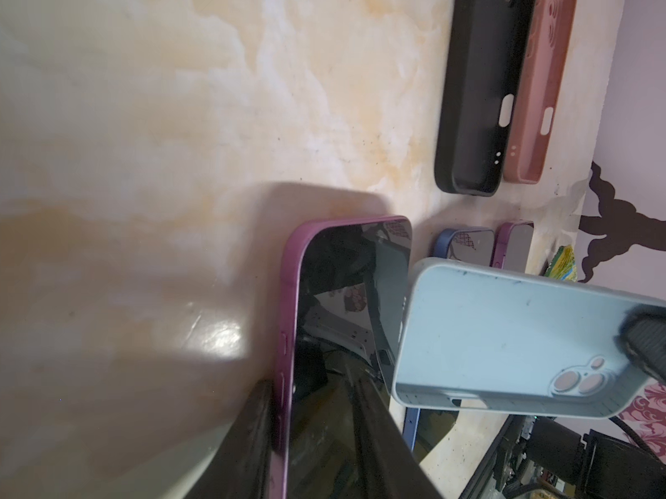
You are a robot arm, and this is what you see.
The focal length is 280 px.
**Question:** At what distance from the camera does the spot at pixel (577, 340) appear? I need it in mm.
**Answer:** It's about 168 millimetres away.

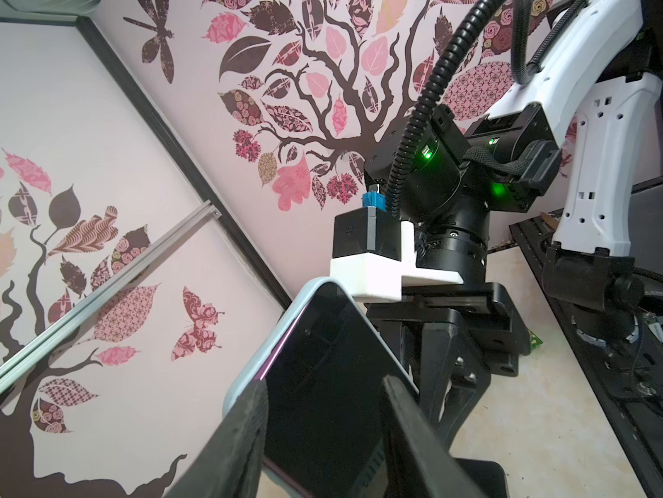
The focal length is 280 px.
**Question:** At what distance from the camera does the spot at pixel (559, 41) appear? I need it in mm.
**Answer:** It's about 276 millimetres away.

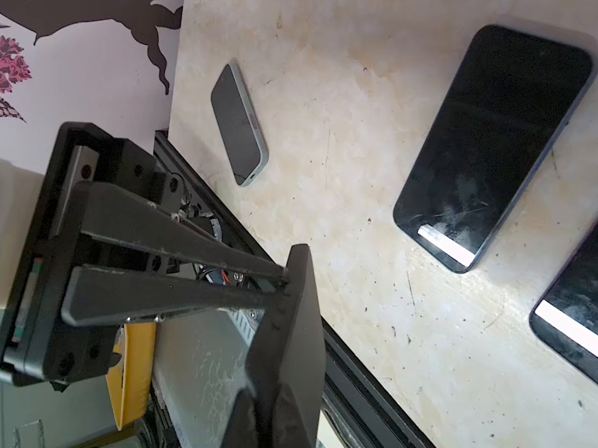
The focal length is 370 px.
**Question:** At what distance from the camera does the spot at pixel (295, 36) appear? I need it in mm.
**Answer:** It's about 383 millimetres away.

